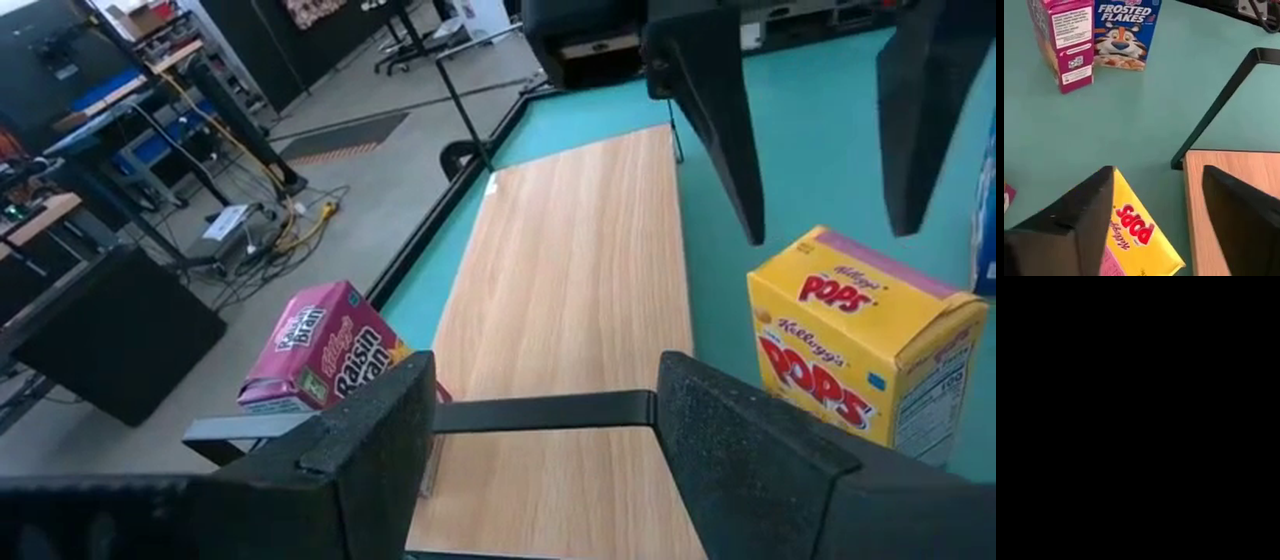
The board at [576, 280] right of the gripper? (yes/no)

yes

Estimate how much forward motion is left before the fingertips draw even with the board at [576, 280]. In centimetres, please.

26.4 centimetres

